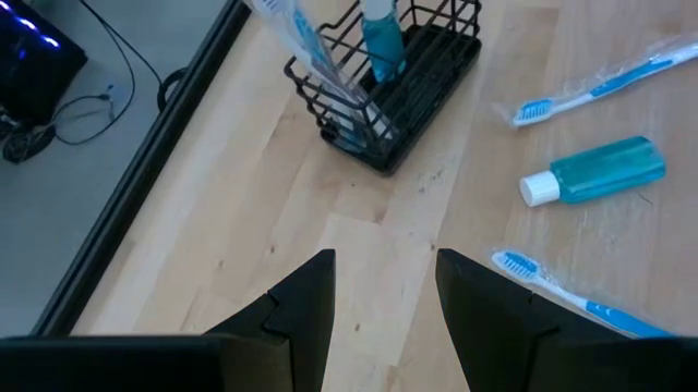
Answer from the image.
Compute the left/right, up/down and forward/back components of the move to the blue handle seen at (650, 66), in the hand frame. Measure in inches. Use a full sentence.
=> The hand-frame displacement from the fingertips to the blue handle seen at (650, 66) is 8.9in to the right, 2.4in up and 7.9in forward.
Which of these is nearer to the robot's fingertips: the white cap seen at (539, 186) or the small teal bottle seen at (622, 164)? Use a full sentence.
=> Of the white cap seen at (539, 186) and the small teal bottle seen at (622, 164), the one with less distance to the fingertips is the white cap.
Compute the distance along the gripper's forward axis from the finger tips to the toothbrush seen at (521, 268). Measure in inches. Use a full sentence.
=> Counting only the direction the gripper points, the toothbrush seen at (521, 268) is ahead of the jaw tips by 4.5in.
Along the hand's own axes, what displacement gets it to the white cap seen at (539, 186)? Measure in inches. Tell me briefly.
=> Shift 4.9in to the right, 0.9in down and 5.7in forward.
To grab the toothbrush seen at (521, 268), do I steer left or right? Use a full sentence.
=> For alignment with the toothbrush seen at (521, 268), the direction of travel is right.
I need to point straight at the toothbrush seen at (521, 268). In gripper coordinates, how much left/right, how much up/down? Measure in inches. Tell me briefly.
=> You'd move 4.2in to the right and 2.8in down.
